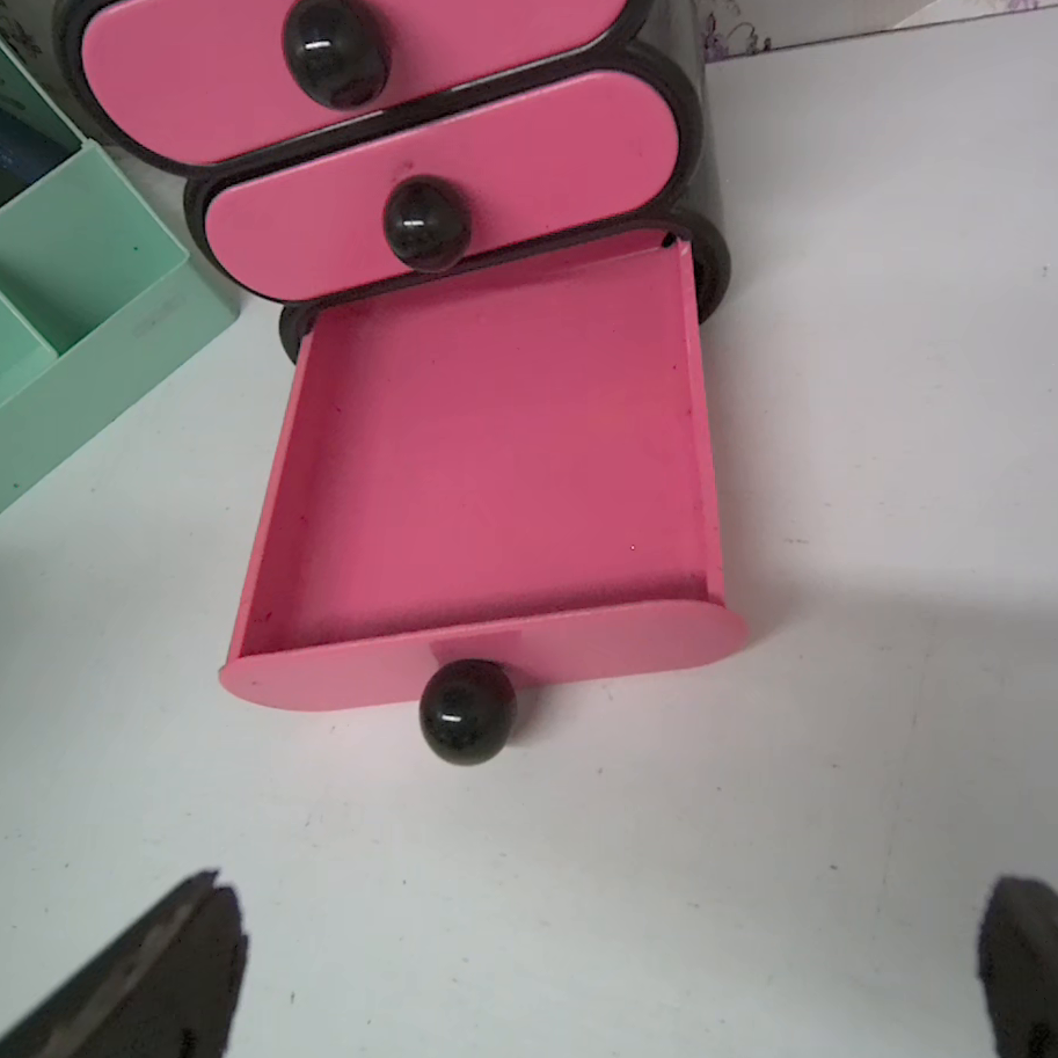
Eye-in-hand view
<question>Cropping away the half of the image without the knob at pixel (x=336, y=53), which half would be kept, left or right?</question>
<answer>left</answer>
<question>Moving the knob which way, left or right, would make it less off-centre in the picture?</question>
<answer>right</answer>
